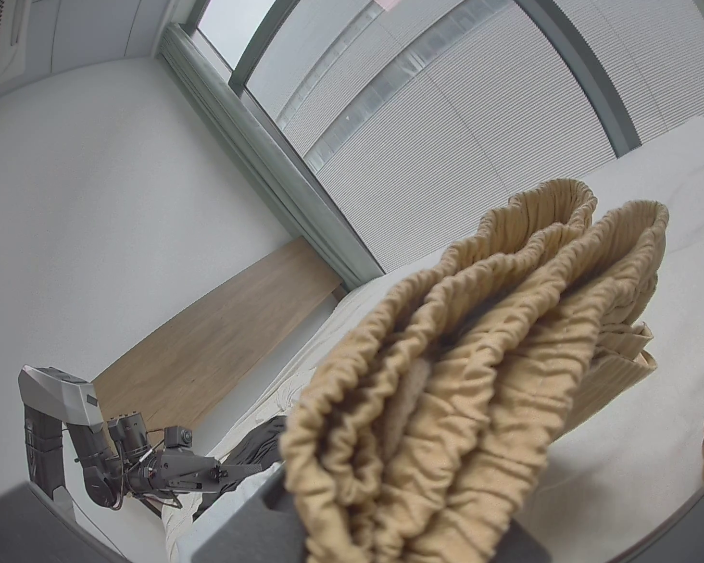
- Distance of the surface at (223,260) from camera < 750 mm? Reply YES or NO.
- NO.
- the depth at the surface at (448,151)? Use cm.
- Around 101 cm.
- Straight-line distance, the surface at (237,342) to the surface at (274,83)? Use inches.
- Around 59 in, point to point.
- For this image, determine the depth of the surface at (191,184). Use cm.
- Around 124 cm.
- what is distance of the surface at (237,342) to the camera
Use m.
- 1.05 m, roughly.
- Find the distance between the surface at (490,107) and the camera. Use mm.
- 826 mm, roughly.
